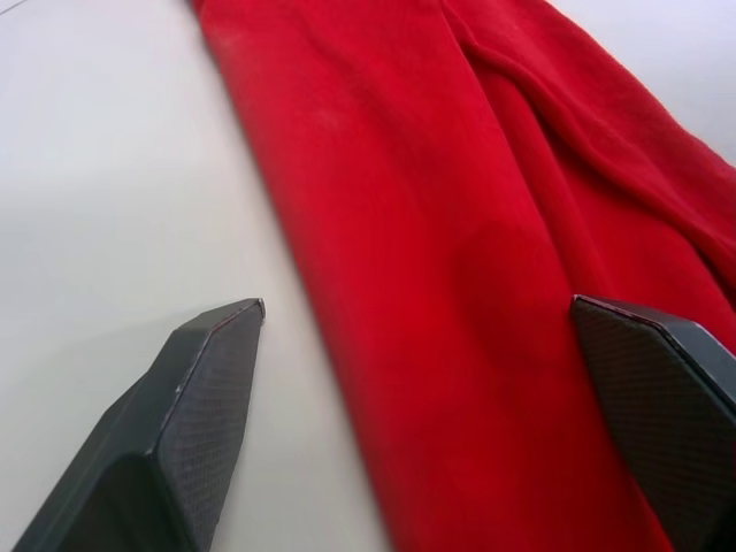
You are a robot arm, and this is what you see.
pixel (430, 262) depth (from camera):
103 mm.
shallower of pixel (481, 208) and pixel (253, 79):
Pixel (481, 208).
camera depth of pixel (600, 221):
114 mm.
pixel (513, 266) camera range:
99 mm.
